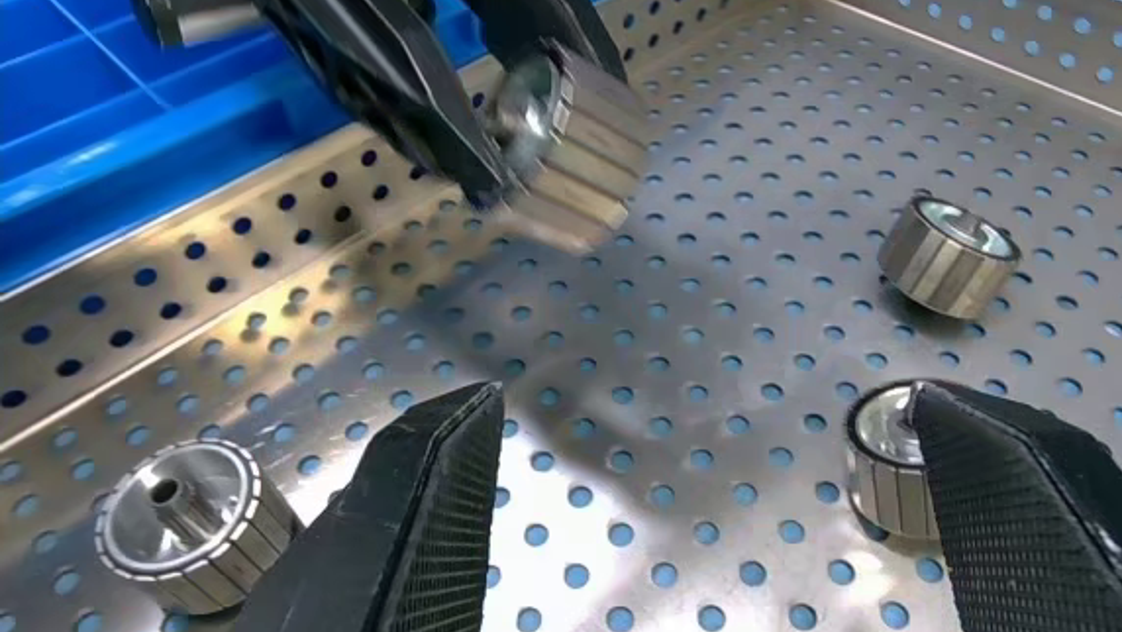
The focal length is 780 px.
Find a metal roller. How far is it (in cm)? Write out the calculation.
Pixel: (944, 256)
Endpoints: (894, 223), (995, 291)
Size in pixels = sqrt((995 - 894)**2 + (291 - 223)**2) = 122 px
Physical size ~ 3.4 cm
Distance from the camera = focal length * physical size / size in pixels = 780 * 3.4 / 122 = 21.7 cm
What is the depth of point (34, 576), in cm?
18.6
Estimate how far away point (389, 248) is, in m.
0.263
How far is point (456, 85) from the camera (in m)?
0.145
